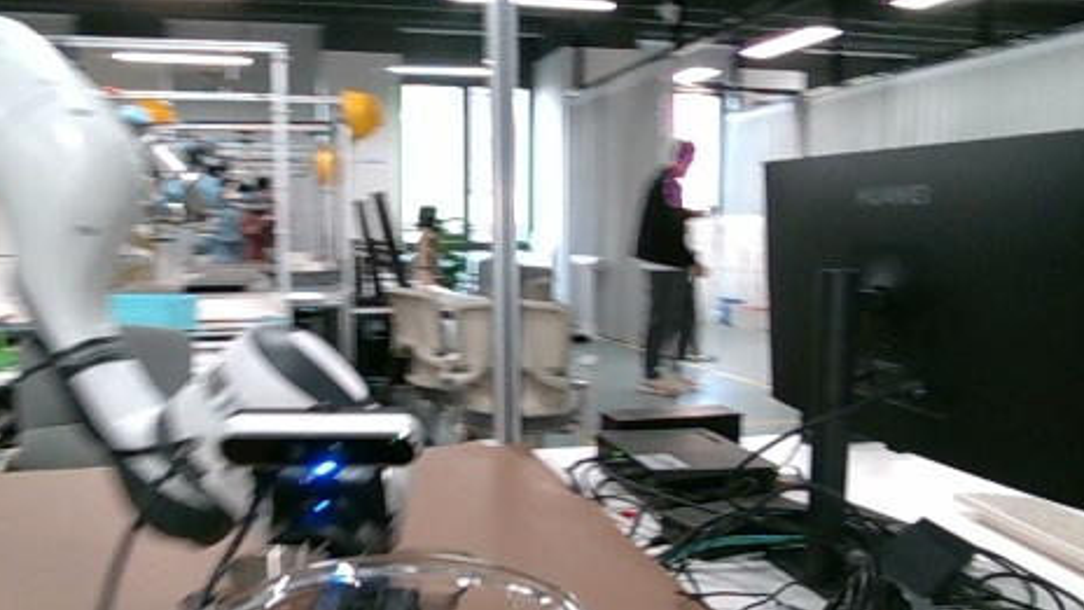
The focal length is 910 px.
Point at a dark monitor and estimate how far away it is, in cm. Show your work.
Pixel: (989, 248)
Opposite edges: (938, 460), (954, 142)
Size in pixels = √((954 − 938)² + (460 − 142)²) = 318 px
Physical size ≈ 30.9 cm
Depth = focal length × physical size / size in pixels = 910 × 30.9 / 318 = 88.4 cm
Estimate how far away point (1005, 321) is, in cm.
80.1
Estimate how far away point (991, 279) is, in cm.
81.1
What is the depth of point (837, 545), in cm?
93.4
